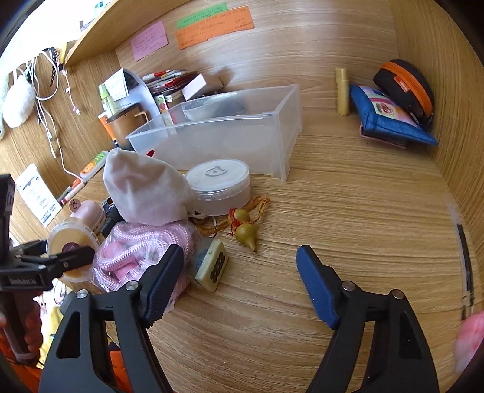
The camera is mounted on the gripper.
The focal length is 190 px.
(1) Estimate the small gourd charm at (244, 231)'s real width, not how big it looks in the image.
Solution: Around 1.7 centimeters, I'd say.
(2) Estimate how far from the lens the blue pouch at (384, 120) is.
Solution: Somewhere near 17.0 centimeters.
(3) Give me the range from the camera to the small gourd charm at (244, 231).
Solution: Looks like 14.2 centimeters.
